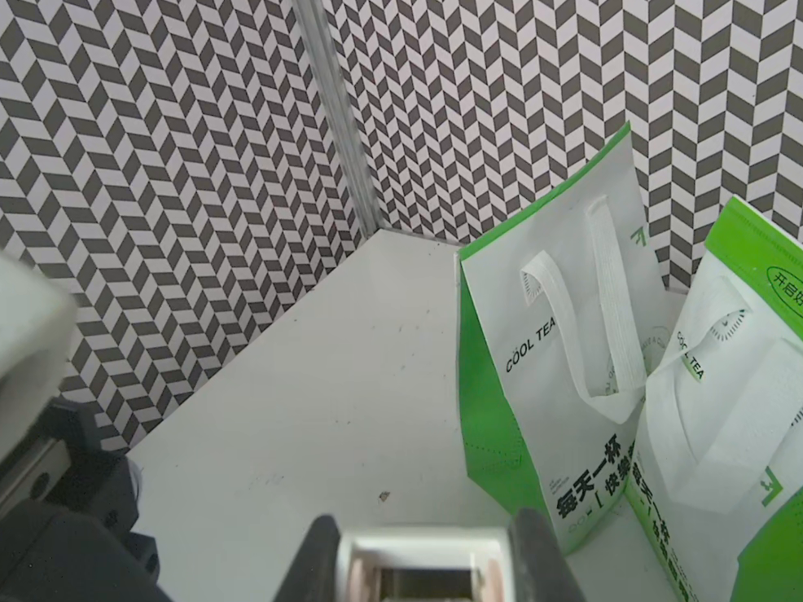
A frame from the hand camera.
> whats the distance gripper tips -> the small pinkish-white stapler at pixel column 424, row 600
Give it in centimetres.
1.4
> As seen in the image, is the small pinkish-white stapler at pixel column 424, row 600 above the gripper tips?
no
